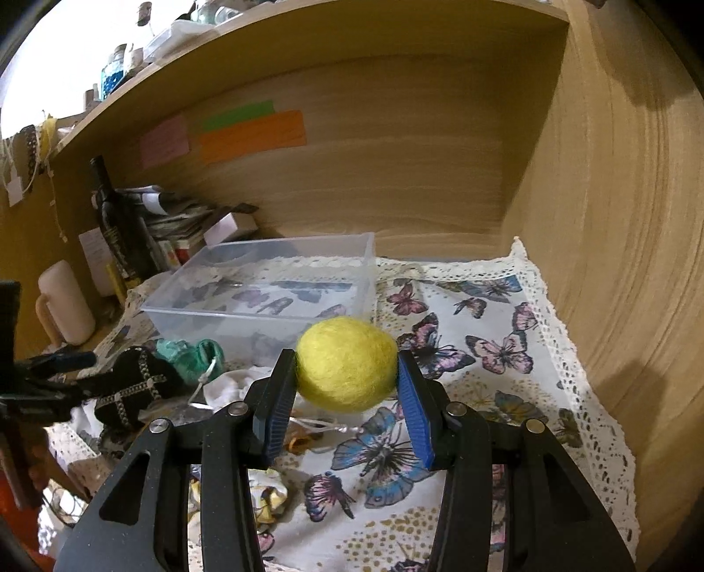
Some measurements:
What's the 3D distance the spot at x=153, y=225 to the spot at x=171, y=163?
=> 15.9 cm
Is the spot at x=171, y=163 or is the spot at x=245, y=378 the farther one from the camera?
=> The spot at x=171, y=163
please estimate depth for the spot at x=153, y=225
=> 37.3 cm
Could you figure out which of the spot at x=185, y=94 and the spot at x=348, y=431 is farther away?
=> The spot at x=185, y=94
